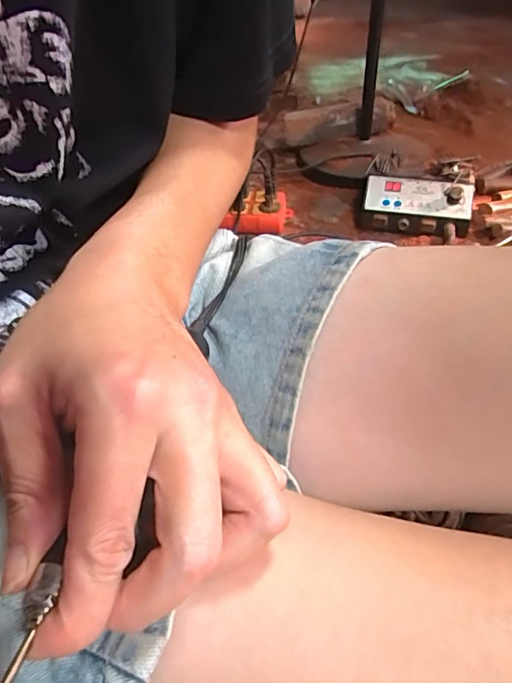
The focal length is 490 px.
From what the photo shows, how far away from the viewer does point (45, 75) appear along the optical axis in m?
0.199

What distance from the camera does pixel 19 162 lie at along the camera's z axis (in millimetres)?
214

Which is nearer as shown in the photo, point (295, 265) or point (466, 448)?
point (466, 448)

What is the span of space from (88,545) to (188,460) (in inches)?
1.41

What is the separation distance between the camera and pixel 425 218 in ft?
2.623

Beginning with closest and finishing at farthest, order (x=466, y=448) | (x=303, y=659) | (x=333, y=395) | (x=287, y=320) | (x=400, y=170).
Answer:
(x=303, y=659) → (x=466, y=448) → (x=333, y=395) → (x=287, y=320) → (x=400, y=170)

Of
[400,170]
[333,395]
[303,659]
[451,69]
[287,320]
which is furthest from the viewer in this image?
[451,69]

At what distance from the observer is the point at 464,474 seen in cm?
20.4

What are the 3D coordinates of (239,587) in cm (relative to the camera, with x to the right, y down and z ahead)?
(-0.5, 8.0, 15.9)

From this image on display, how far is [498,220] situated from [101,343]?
799mm

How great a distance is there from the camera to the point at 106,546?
0.456 ft

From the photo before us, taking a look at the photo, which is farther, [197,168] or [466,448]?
[197,168]

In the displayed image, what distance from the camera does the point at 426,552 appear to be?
0.166 meters

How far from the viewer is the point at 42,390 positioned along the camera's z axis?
0.161 metres

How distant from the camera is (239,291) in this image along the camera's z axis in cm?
28.8

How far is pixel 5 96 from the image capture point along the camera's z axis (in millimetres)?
194

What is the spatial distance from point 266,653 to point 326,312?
0.493 feet

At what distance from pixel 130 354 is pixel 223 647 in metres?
0.096

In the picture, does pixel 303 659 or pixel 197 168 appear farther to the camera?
pixel 197 168

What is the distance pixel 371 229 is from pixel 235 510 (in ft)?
2.462

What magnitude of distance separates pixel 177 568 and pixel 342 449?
11.5 cm

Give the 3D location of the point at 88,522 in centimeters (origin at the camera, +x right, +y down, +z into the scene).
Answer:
(-4.7, 5.1, 13.8)

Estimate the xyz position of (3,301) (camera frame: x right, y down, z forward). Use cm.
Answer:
(-12.1, -1.9, 23.5)
